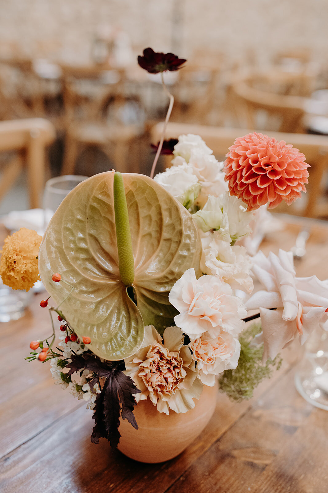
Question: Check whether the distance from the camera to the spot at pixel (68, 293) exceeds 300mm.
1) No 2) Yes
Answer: 2) Yes

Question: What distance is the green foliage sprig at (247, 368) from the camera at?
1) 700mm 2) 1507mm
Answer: 1) 700mm

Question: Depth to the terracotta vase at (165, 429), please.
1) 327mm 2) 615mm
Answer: 2) 615mm

